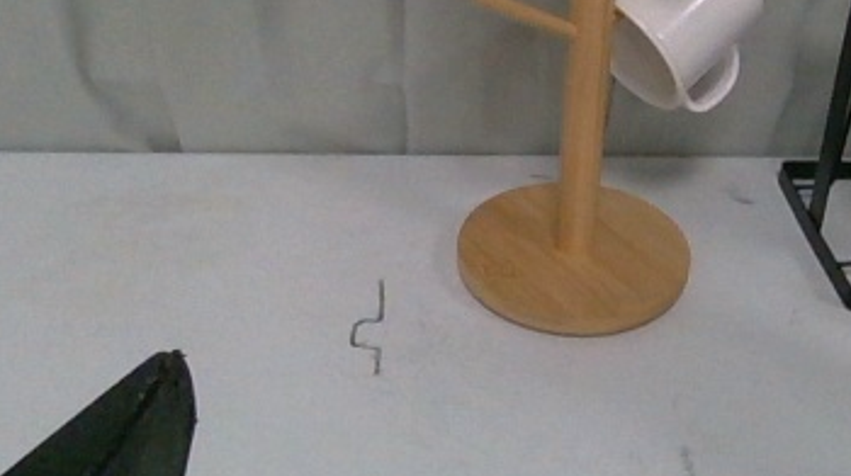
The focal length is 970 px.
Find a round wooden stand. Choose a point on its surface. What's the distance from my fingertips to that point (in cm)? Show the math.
Where the fingertips would meet: at (569, 362), depth ≈ 10.2 cm
Round wooden stand: at (599, 290), depth ≈ 50.2 cm
Ahead = object depth − fingertip depth = 50.2 − 10.2 = 40.0 cm
Right of the fingertips ≈ 5.1 cm
Down from the fingertips ≈ 4.7 cm
Straight-line distance = √(ahead² + right² + down²) = √(40.0² + 5.1² + 4.7²) = 40.6 cm
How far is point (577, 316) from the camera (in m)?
0.487
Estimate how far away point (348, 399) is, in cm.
45.4
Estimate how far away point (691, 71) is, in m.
0.478
